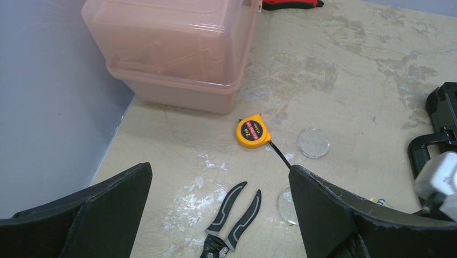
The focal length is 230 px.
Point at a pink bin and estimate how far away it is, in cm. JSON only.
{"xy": [173, 43], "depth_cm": 29.5}
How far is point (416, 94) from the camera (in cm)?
47.5
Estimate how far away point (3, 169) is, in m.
0.290
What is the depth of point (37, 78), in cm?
30.9
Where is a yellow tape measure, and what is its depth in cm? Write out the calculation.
Pixel: (253, 135)
Opposite edges: (237, 139), (265, 125)
Span in the image = sqrt((265 - 237)^2 + (139 - 125)^2) = 31 px
True span: about 5.7 cm
Distance = focal length * true span / span in the image = 230 * 5.7 / 31 = 42.3 cm
